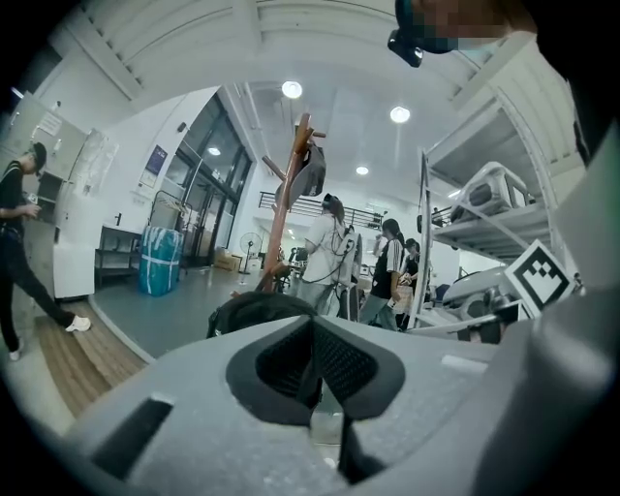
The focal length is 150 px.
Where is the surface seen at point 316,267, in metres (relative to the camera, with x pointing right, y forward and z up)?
(0.060, 1.235, -0.196)

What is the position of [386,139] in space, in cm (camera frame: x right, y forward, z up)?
(264.4, 405.7, 362.3)

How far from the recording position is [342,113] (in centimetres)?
356.6

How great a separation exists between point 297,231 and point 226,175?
11.780 ft

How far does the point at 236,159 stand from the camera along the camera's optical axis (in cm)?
437.0

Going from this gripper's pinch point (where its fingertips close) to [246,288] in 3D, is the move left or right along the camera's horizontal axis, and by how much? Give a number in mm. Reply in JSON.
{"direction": "left", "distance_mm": 1400}

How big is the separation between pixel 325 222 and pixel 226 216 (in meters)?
4.618

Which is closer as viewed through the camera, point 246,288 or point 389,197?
point 246,288

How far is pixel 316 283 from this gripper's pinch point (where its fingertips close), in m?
1.138

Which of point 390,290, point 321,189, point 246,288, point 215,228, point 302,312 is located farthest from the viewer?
point 215,228

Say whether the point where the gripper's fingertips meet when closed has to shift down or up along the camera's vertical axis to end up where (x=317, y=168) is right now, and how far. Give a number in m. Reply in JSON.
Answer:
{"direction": "up", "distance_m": 0.284}

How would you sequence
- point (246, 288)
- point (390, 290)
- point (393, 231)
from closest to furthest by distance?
1. point (390, 290)
2. point (393, 231)
3. point (246, 288)

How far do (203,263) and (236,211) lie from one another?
2319 mm

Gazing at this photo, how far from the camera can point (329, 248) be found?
1.236 meters

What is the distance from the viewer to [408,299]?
190.1 cm

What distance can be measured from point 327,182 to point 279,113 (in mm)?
3528

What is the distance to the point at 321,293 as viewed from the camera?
4.006 ft

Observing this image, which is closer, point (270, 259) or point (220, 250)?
point (270, 259)

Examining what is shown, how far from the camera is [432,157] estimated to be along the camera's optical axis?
0.629m

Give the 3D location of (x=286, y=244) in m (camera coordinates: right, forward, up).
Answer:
(-1.038, 6.543, 0.016)

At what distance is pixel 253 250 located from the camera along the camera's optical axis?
5014 mm

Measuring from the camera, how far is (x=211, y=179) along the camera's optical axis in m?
3.361

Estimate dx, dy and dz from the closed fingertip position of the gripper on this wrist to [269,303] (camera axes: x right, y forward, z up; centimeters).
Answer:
(-10.5, 23.0, -9.2)

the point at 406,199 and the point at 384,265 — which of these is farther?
the point at 406,199

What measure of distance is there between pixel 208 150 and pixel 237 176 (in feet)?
5.904

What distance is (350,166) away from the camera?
5.633 m

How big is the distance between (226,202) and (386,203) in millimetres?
6687
